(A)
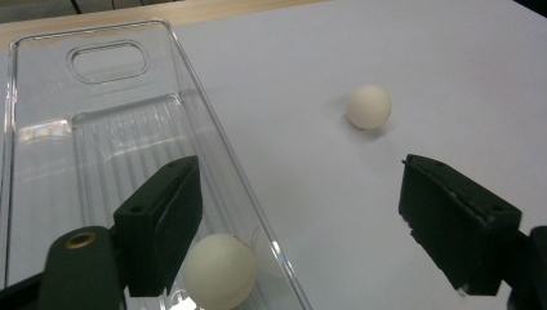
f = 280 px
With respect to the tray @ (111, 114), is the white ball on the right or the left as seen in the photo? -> right
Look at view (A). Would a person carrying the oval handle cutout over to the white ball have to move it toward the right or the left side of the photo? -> right
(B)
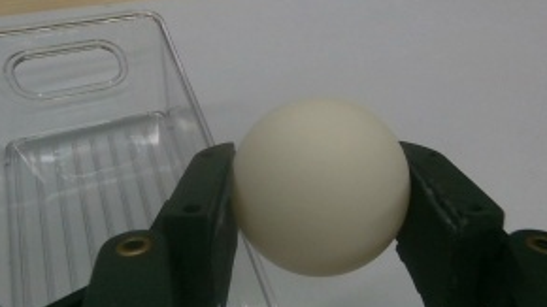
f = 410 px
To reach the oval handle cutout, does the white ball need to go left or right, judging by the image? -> left
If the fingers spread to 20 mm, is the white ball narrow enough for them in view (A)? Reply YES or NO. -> NO
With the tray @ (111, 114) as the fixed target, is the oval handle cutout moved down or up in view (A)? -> down
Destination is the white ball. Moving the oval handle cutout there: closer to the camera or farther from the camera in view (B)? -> closer
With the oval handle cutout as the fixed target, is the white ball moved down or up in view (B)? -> up
